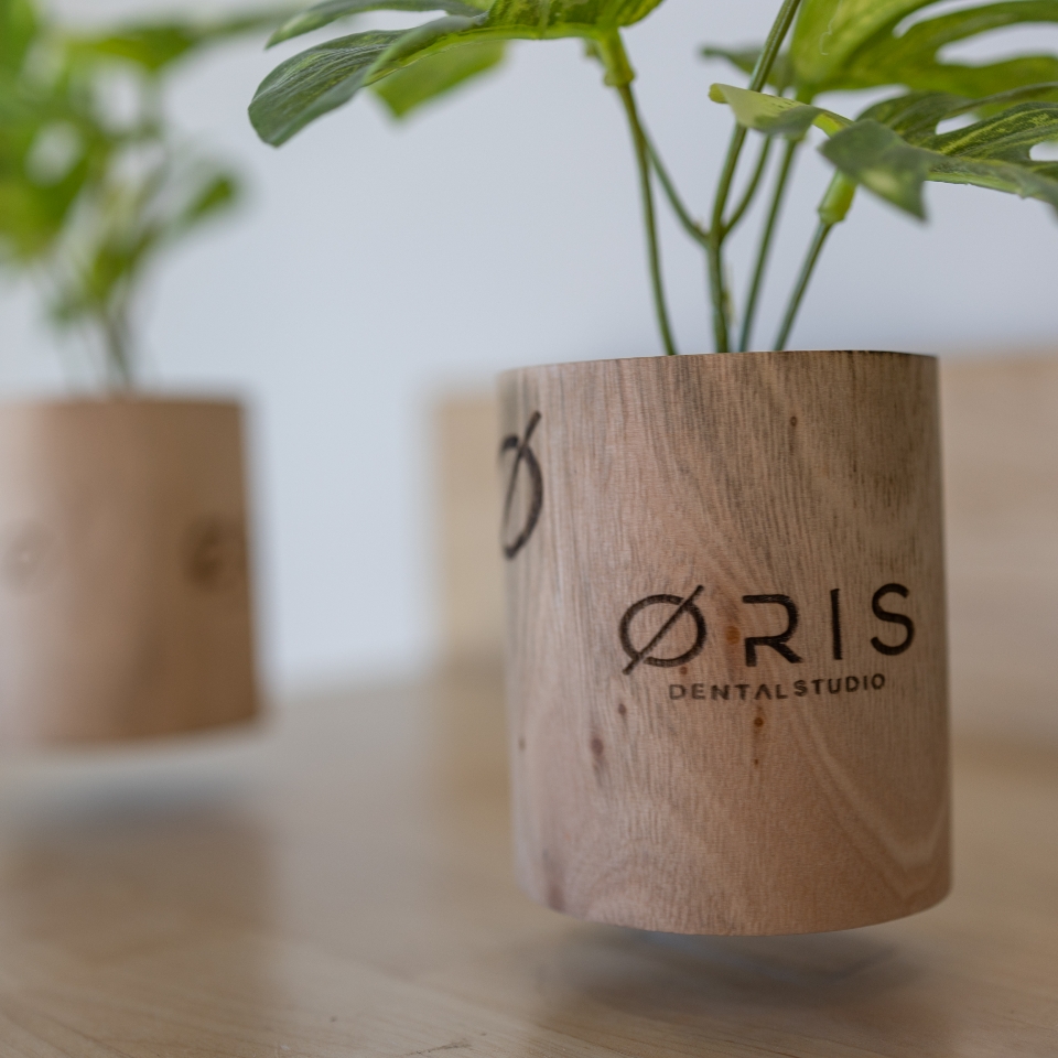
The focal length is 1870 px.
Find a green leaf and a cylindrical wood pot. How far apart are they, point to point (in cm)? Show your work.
Green leaf: at (316, 82), depth ≈ 32.0 cm
Cylindrical wood pot: at (730, 638), depth ≈ 33.6 cm
Difference in the image plane ≈ 12.0 cm
Depth difference = 33.6 - 32.0 = 1.6 cm
Total distance = sqrt(difference in the image plane^2 + depth difference^2) = sqrt(12.0^2 + 1.6^2) = 12.1 cm
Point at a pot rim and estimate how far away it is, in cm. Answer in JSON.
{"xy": [710, 356], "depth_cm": 33.2}
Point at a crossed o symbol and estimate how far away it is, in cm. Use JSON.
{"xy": [535, 482], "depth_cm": 35.6}
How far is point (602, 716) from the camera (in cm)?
34.6
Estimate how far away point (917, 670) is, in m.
0.350
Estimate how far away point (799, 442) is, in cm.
33.5
